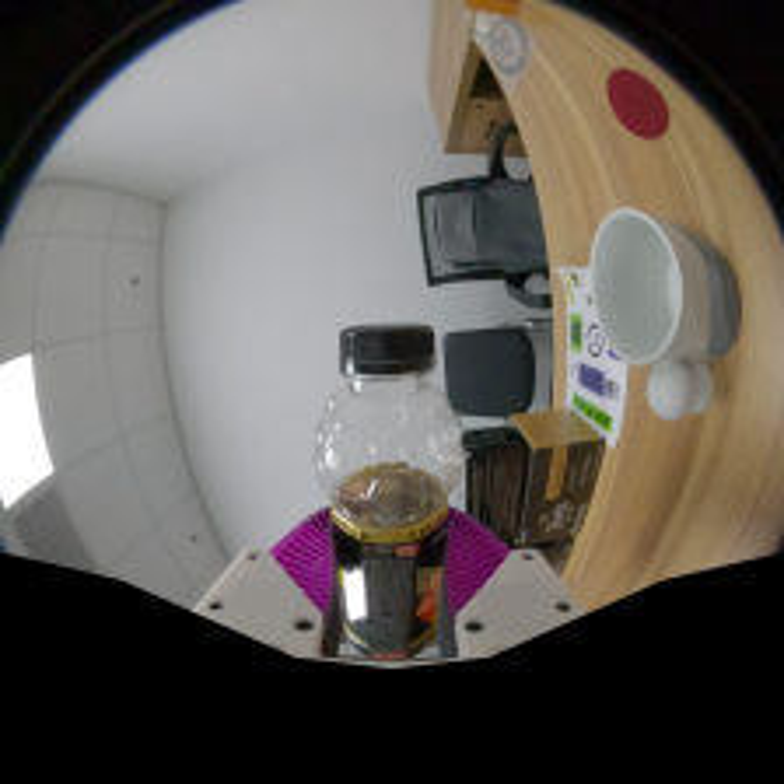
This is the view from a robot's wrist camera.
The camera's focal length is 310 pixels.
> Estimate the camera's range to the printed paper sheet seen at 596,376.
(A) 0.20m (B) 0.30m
(B)
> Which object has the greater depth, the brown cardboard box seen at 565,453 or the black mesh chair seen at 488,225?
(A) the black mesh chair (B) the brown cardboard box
(A)
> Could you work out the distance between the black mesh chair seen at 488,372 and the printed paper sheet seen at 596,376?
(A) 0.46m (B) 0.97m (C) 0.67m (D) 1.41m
(B)
